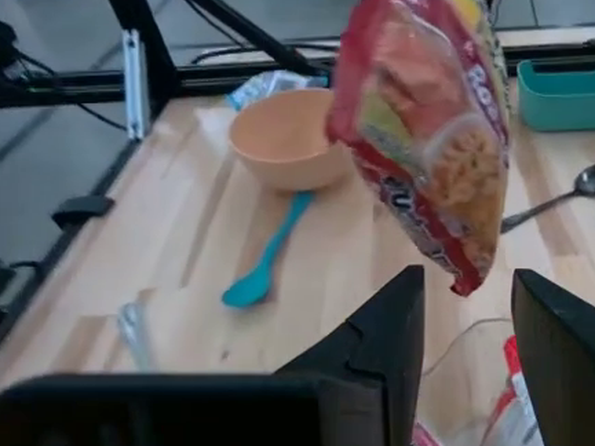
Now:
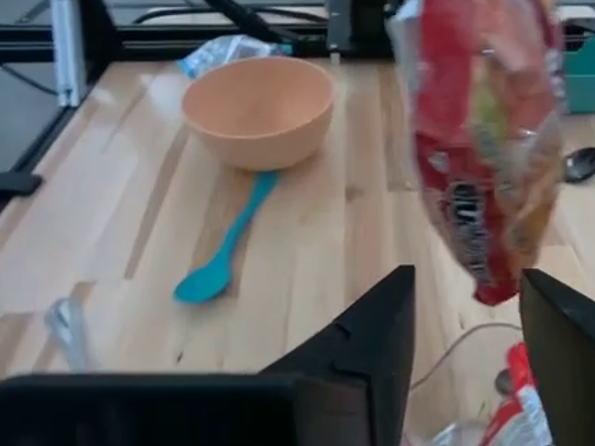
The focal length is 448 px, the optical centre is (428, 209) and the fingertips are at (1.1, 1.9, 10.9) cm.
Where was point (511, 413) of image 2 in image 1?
[508, 400]
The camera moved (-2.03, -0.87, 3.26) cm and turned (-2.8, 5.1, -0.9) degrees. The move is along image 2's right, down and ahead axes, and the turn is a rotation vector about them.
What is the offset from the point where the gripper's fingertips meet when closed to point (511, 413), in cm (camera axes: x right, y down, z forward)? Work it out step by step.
Match in image 1: (508, 400)
Lens distortion: small
With the camera's turn undone = (508, 400) rotated by (2.8, -5.1, 0.9) degrees = (464, 374)
Disparity in x = 464 − 511 = -47 px
Pixels from centre = 464 − 428 = 36 px
Depth = (focal length × move right − pixels from centre × move ahead) / disparity = (448 × (-2.03) − 36 × 3.26) / (-47) = (-909.44 − 117.36) / (-47) = -1026.8 / (-47) = 21.8 cm
Right of the camera = (x − centre x) × depth / focal length = (511 − 428) × 21.8 / 448 = 4.0 cm
Down from the camera = (y − centre y) × depth / focal length = (413 − 209) × 21.8 / 448 = 9.9 cm
From the fingertips = (right, down, depth) − fingertips = (4.0, 9.9, 21.8) − (1.1, 1.9, 10.9) = (2.9, 8.0, 10.9) cm
Would the fingertips close on that exact spot? no
